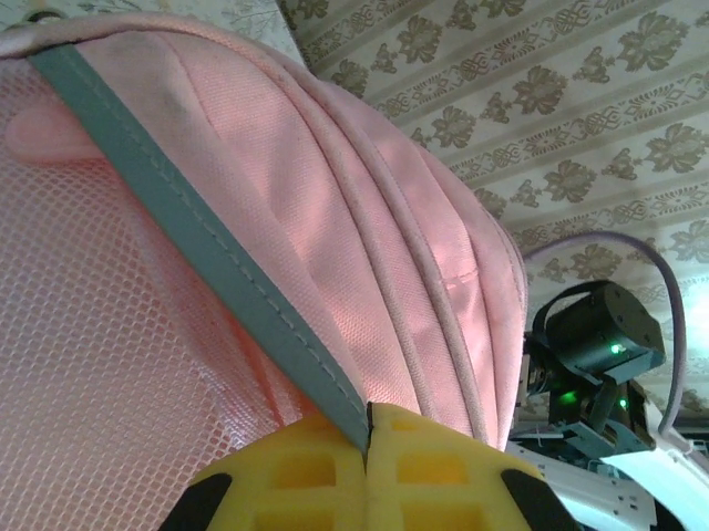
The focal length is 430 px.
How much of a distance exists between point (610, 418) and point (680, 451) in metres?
0.10

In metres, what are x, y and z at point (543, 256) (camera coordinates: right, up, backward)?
(0.309, 0.017, -0.718)

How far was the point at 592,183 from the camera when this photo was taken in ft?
2.08

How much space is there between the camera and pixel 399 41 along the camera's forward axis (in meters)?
0.67

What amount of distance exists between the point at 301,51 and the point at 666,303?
71.6 cm

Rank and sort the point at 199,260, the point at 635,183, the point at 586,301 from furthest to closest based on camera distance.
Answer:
the point at 635,183
the point at 586,301
the point at 199,260

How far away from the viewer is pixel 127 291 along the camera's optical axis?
102 mm

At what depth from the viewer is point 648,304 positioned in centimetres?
67.7

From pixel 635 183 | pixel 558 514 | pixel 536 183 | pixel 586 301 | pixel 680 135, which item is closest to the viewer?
pixel 558 514

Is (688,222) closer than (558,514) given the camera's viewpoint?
No

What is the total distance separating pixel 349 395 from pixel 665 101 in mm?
665

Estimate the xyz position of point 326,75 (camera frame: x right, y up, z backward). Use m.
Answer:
(-0.056, 0.331, -0.745)

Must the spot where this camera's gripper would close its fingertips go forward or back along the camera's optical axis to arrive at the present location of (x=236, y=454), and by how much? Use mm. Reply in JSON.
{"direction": "back", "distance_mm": 24}

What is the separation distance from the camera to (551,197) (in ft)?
2.20

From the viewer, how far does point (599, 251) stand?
26.50 inches

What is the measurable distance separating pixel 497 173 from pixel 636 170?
190 millimetres

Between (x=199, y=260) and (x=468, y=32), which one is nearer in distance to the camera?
(x=199, y=260)

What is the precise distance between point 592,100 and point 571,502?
51.3 cm

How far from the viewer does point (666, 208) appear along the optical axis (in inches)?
23.87

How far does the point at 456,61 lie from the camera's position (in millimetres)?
642

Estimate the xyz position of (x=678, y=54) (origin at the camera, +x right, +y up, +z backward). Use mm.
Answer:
(394, 261, -527)

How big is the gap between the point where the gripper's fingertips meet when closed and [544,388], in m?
0.33

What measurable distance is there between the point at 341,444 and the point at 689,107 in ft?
2.22

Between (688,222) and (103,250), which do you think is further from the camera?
(688,222)

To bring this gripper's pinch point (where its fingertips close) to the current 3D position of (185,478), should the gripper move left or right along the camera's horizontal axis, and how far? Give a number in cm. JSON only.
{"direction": "left", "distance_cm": 4.2}

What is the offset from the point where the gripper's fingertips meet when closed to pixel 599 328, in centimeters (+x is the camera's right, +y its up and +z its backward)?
(17.8, -1.2, -22.5)

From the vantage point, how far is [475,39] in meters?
0.62
